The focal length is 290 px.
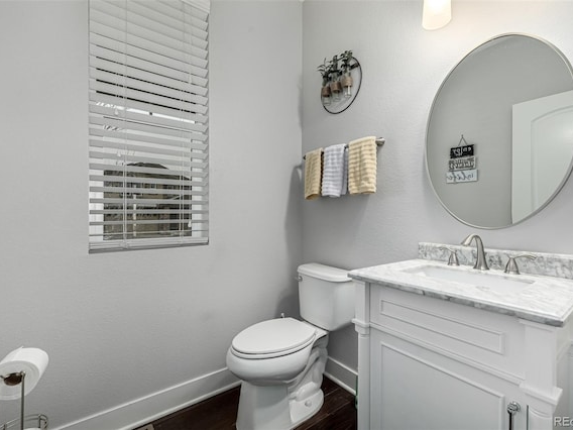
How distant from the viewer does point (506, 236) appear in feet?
3.62

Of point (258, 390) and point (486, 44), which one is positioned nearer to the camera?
point (486, 44)

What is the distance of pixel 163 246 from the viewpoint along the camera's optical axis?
159cm

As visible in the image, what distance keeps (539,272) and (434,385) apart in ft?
1.83

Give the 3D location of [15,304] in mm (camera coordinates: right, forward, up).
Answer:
(-1135, 1258, -375)

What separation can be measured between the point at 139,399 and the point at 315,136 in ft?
6.04

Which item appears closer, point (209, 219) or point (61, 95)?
point (61, 95)

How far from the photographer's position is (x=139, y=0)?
1.52 meters

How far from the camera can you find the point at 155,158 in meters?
1.58

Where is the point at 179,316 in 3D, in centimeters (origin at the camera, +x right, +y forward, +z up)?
(-60, 164, -57)

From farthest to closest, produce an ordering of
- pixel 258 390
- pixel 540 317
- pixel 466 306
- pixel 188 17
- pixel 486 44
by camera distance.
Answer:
1. pixel 188 17
2. pixel 258 390
3. pixel 486 44
4. pixel 466 306
5. pixel 540 317

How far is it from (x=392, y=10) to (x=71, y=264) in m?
2.02

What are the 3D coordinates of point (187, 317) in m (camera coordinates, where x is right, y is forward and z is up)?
(-0.56, 1.66, -0.58)

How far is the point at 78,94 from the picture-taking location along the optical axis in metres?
1.37

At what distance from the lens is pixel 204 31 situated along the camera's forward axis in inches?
67.4

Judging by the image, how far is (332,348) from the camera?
191 centimetres

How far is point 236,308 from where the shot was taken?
1837 mm

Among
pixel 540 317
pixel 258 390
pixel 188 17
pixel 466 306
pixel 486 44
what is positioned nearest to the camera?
pixel 540 317

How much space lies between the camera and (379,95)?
1.57 meters

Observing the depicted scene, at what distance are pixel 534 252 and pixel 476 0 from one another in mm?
1046

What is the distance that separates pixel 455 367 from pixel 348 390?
3.59 ft

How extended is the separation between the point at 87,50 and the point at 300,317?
1971 mm
